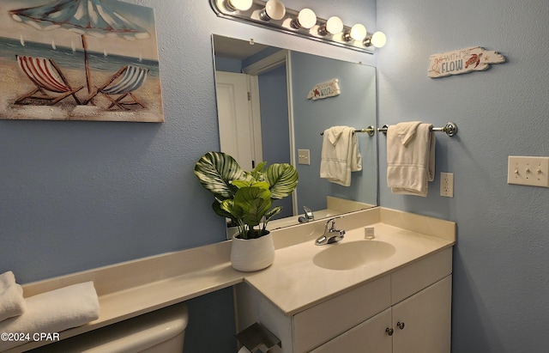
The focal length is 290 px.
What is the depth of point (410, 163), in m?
1.486
